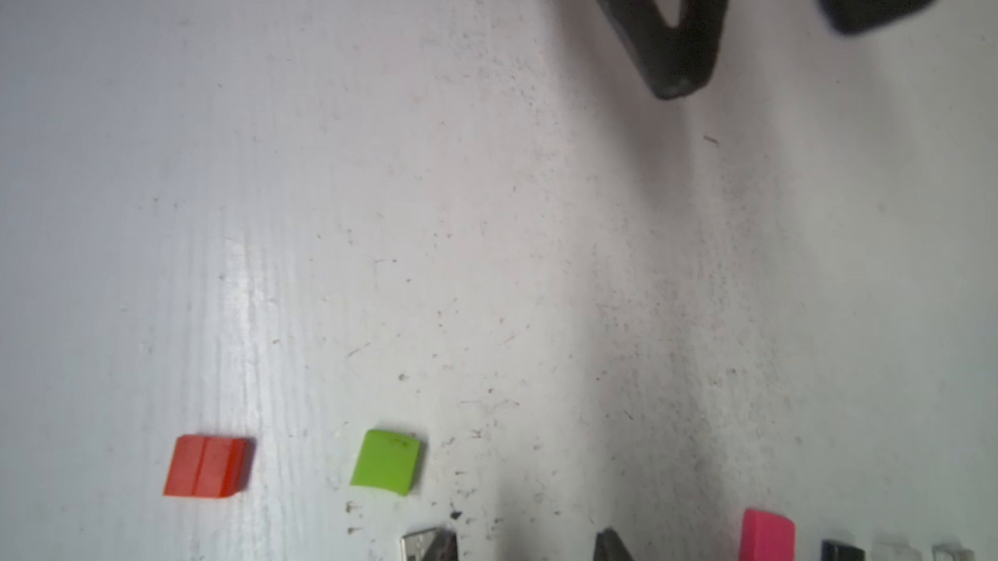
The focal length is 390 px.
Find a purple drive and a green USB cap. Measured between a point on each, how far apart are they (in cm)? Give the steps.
Purple drive: pixel (955, 560), depth ≈ 17.4 cm
Green USB cap: pixel (391, 451), depth ≈ 12.9 cm
Offset across the image ≈ 24.2 cm
Depth offset = 17.4 - 12.9 = 4.5 cm
Total distance = √(offset across the image² + depth offset²) = √(24.2² + 4.5²) = 24.6 cm
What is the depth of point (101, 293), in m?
0.126
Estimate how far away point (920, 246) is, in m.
0.214
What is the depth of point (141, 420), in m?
0.122
